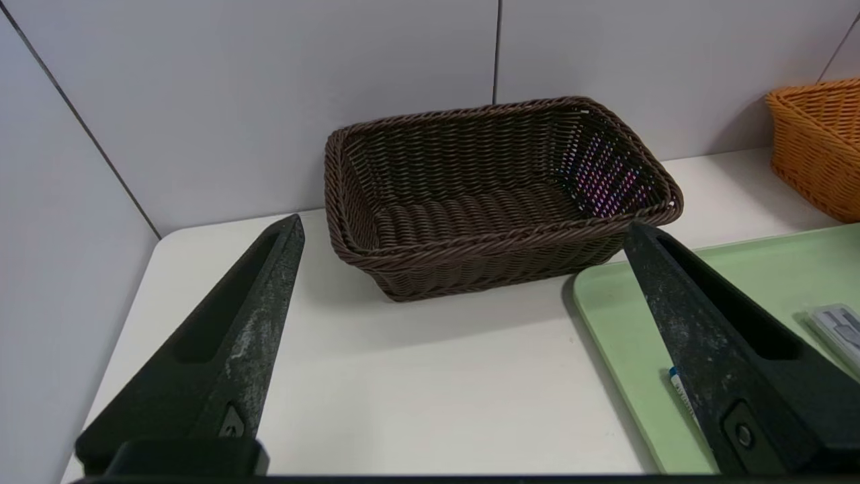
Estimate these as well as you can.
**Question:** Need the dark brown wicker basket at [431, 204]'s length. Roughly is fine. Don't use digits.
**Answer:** two hundred ninety-six millimetres

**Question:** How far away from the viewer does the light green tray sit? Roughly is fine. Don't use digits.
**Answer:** four hundred sixteen millimetres

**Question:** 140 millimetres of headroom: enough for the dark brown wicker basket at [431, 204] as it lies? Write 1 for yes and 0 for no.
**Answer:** 1

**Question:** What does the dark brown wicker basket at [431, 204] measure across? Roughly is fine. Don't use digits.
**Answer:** one hundred eighty-nine millimetres

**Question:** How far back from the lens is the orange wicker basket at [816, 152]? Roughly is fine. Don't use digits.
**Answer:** four hundred sixty-one millimetres

